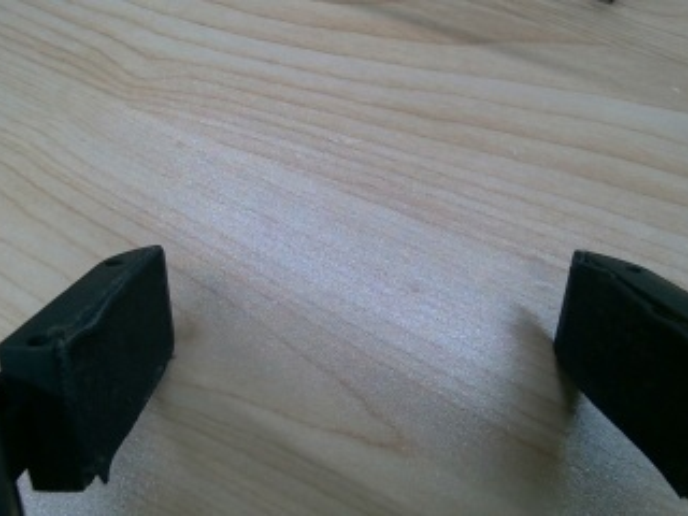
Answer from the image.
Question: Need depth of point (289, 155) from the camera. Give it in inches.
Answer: That's 4.8 inches.

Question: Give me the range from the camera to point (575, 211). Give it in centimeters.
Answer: It's 11.8 centimeters away.

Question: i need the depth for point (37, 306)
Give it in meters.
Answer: 0.101 meters from the camera.

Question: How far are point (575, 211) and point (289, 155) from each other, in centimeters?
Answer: Best guess: 7.3 centimeters.

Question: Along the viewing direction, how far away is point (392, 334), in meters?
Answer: That's 0.102 meters.

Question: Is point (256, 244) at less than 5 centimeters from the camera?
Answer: no

